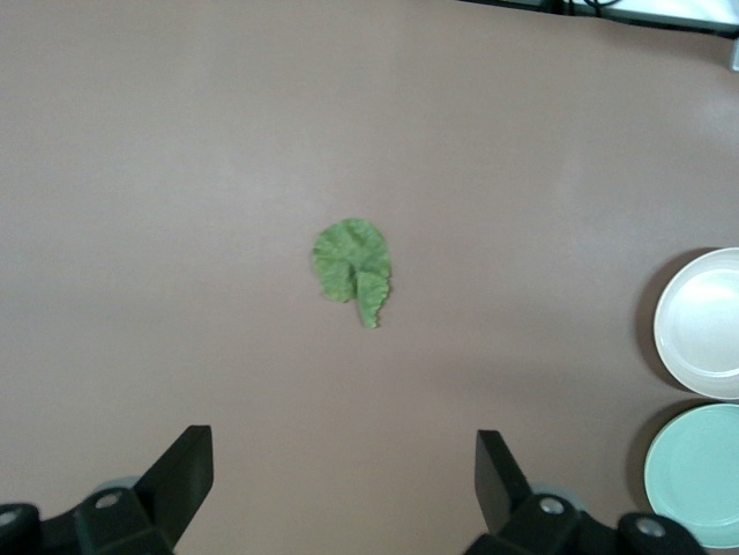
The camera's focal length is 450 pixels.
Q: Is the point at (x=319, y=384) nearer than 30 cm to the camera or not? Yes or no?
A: no
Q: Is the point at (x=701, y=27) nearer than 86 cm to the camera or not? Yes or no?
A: yes
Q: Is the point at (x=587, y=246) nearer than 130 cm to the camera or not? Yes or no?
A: yes
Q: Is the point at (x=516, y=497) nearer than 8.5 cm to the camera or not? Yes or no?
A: no
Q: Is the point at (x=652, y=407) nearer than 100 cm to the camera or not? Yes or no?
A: yes
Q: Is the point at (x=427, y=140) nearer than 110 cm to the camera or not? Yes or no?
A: yes
